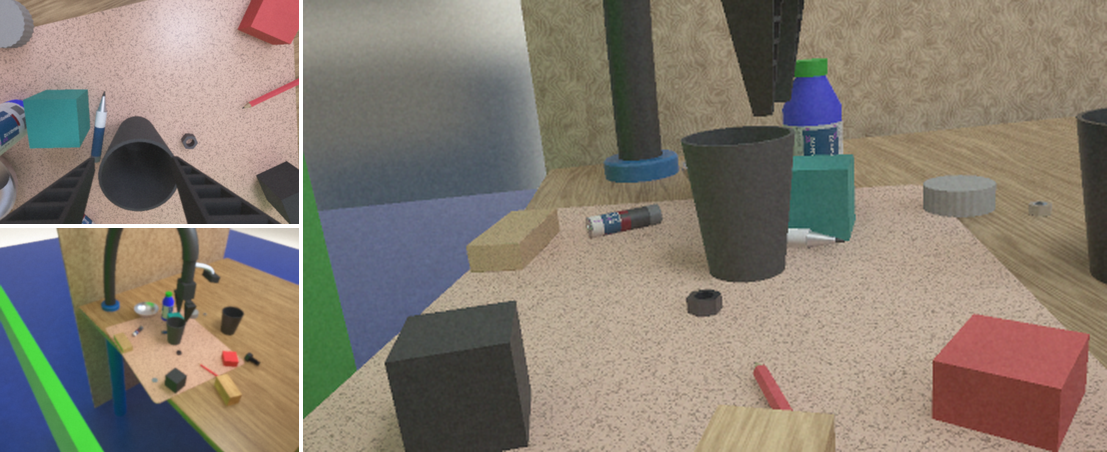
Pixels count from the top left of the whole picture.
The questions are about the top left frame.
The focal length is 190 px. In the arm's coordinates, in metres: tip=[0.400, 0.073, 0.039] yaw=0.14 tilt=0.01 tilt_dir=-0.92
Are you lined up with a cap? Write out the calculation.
Cap: pixel (2, 21)
Spot straight below the gripper: (132, 120)
Gap right in the image ~ -0.146 m
Gap up in the image ~ 0.125 m
Image right, in the arm's axes = (cos(yaw), sin(yaw)) = (cos(0.14), sin(0.14)) = (0.990, 0.140)
Image up, in the arm's axes = (-sin(yaw), cos(yaw)) = (-0.140, 0.990)
Move = gap right * image right + gap up * image up = -0.146 * (0.990, 0.140) + 0.125 * (-0.140, 0.990) = (-0.162, 0.103) m
Goal = tip + move = (0.400, 0.073) + (-0.162, 0.103) = (0.238, 0.176) m
Length of the move = sqrt((-0.162)**2 + 0.103**2) = 0.192 m
Lined up (within 0.02 m)? 0.192 >= 0.02, so no
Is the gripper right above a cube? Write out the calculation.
Cube: pixel (57, 118)
Spot straight below the gripper: (132, 120)
Gap right in the image ~ -0.081 m
Gap up in the image ~ 0.020 m
Image right, in the arm's axes = (cos(yaw), sin(yaw)) = (cos(0.14), sin(0.14)) = (0.990, 0.140)
Image up, in the arm's axes = (-sin(yaw), cos(yaw)) = (-0.140, 0.990)
Move = gap right * image right + gap up * image up = -0.081 * (0.990, 0.140) + 0.020 * (-0.140, 0.990) = (-0.083, 0.008) m
Goal = tip + move = (0.400, 0.073) + (-0.083, 0.008) = (0.317, 0.081) m
Length of the move = sqrt((-0.083)**2 + 0.008**2) = 0.083 m
Lined up (within 0.02 m)? 0.083 >= 0.02, so no
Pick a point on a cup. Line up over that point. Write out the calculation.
Cup: pixel (137, 167)
Spot straight below the gripper: (132, 120)
Gap right in the image ~ 0.006 m
Gap up in the image ~ -0.052 m
Image right, in the arm's axes = (cos(yaw), sin(yaw)) = (cos(0.14), sin(0.14)) = (0.990, 0.140)
Image up, in the arm's axes = (-sin(yaw), cos(yaw)) = (-0.140, 0.990)
Move = gap right * image right + gap up * image up = 0.006 * (0.990, 0.140) + (-0.052) * (-0.140, 0.990) = (0.013, -0.051) m
Goal = tip + move = (0.400, 0.073) + (0.013, -0.051) = (0.413, 0.022) m
Length of the move = sqrt(0.013**2 + (-0.051)**2) = 0.053 m
Lined up before the move (within 0.02 m)? 0.053 >= 0.02, so no
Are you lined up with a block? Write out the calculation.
Block: pixel (274, 15)
Spot straight below the gripper: (132, 120)
Gap right in the image ~ 0.163 m
Gap up in the image ~ 0.130 m
Image right, in the arm's axes = (cos(yaw), sin(yaw)) = (cos(0.14), sin(0.14)) = (0.990, 0.140)
Image up, in the arm's axes = (-sin(yaw), cos(yaw)) = (-0.140, 0.990)
Move = gap right * image right + gap up * image up = 0.163 * (0.990, 0.140) + 0.130 * (-0.140, 0.990) = (0.143, 0.152) m
Goal = tip + move = (0.400, 0.073) + (0.143, 0.152) = (0.543, 0.225) m
Length of the move = sqrt(0.143**2 + 0.152**2) = 0.209 m
Lined up (within 0.02 m)? 0.209 >= 0.02, so no
